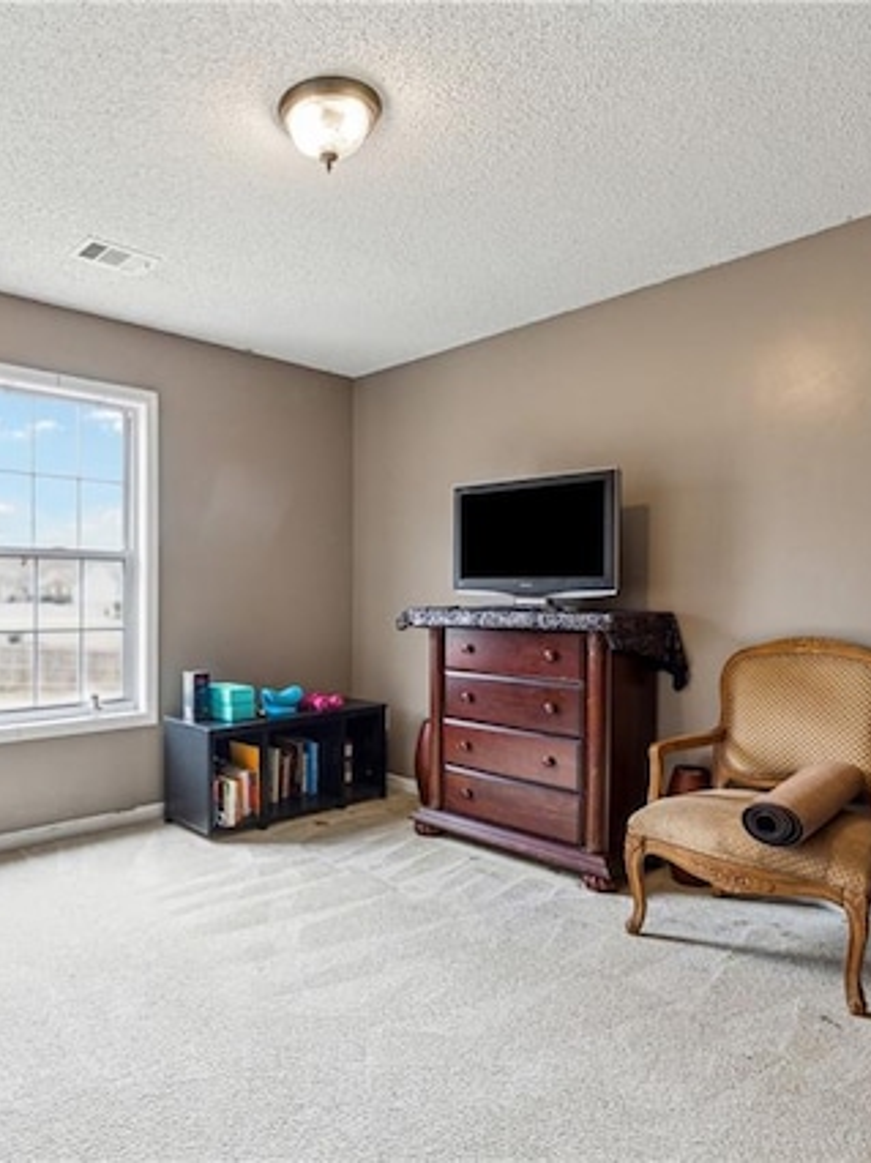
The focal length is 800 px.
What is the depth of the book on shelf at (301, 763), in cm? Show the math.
Edge pixels: (298, 736), (298, 797)
True size ≈ 32.1 cm
Apparent size = 797 - 736 = 61 px
Depth = focal length * true size / apparent size = 800 * 32.1 / 61 = 421.0 cm
